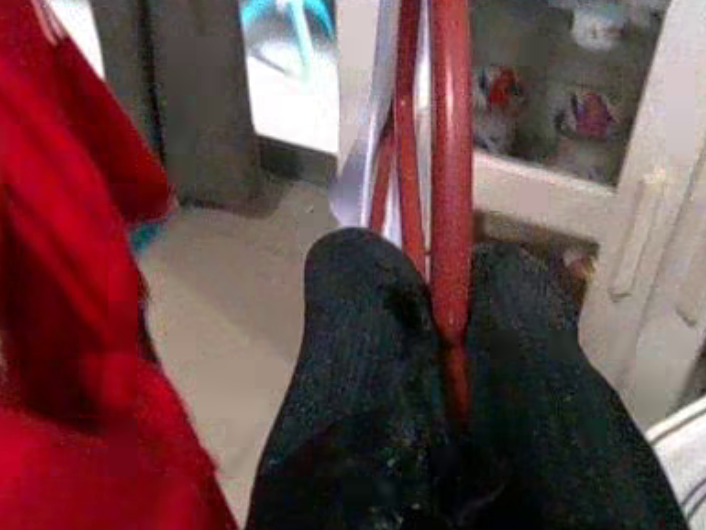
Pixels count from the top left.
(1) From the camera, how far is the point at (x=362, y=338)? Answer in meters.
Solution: 0.073m from the camera.
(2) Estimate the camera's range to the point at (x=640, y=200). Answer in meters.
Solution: 0.637m from the camera.
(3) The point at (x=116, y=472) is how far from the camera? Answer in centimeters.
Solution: Roughly 17.5cm.
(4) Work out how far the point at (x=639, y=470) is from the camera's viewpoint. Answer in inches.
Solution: Looks like 2.5in.
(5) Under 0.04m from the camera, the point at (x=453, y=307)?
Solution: No.
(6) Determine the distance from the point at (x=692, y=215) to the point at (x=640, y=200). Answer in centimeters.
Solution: Somewhere around 4.4cm.
